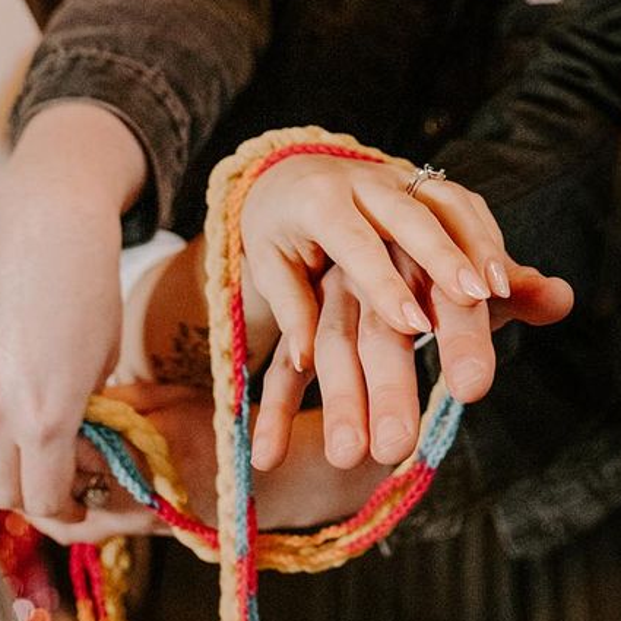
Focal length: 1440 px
How much distance separates the camera from the denim cuff near (129,107)? Measure in centimeters. Round it. 65 cm.
